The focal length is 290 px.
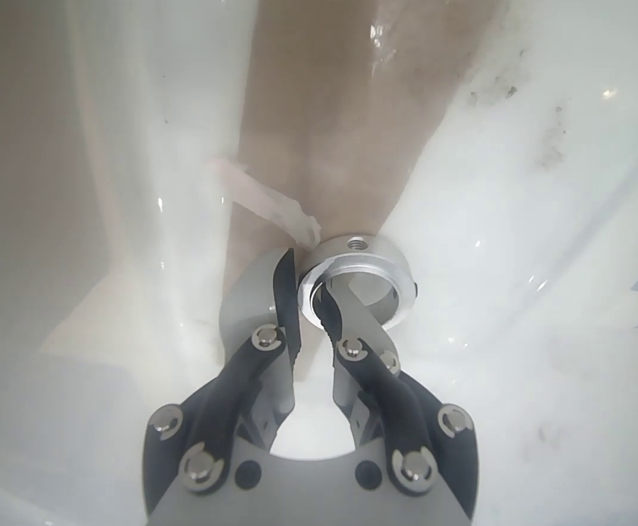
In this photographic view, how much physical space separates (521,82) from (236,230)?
0.116 metres

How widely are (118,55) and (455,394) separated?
0.248 meters

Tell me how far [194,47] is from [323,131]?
0.160 feet

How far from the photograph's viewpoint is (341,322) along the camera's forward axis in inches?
4.24

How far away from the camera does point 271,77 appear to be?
0.093 metres

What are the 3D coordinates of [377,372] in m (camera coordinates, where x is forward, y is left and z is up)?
(0.082, -0.017, -0.032)

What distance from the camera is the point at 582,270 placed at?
12.4 centimetres

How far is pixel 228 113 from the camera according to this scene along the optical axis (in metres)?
0.100

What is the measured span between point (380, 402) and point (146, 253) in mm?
128

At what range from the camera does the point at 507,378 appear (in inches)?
6.93

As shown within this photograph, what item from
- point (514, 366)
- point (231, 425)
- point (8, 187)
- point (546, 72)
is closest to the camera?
point (231, 425)

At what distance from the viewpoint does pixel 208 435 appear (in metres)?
0.063

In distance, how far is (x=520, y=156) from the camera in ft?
0.336

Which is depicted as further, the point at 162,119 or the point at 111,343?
the point at 111,343

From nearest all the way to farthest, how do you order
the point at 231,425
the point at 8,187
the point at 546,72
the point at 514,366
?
1. the point at 231,425
2. the point at 546,72
3. the point at 8,187
4. the point at 514,366

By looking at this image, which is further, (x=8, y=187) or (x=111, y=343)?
(x=111, y=343)

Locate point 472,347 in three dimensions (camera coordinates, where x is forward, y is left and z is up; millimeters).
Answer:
(164, -90, -49)

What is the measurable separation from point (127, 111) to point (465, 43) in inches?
4.52

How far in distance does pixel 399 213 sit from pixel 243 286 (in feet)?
0.227

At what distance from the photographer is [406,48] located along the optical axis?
0.086m

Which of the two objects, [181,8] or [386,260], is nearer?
[181,8]

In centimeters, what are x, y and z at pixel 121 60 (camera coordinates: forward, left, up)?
(9.2, 6.6, 6.8)

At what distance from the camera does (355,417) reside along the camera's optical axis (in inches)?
3.44
